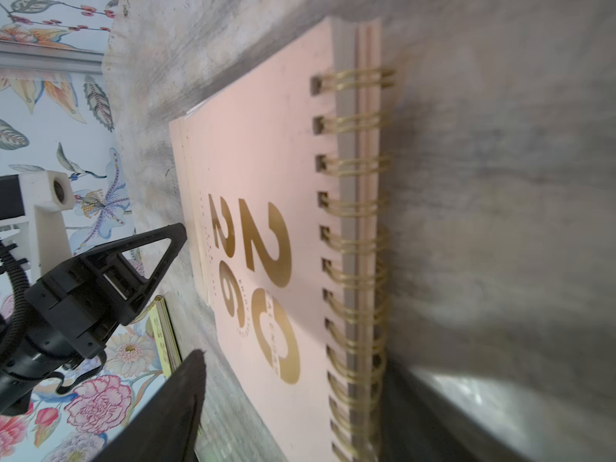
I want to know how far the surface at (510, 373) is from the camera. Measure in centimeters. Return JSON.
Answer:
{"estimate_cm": 6.9}
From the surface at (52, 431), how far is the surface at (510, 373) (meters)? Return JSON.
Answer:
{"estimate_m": 0.915}
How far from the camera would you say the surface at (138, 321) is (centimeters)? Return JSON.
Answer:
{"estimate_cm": 64.6}
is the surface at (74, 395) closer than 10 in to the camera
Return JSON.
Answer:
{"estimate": false}
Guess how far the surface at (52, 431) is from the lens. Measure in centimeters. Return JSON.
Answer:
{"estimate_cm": 57.3}
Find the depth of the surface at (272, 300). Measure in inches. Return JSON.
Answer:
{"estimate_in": 4.5}
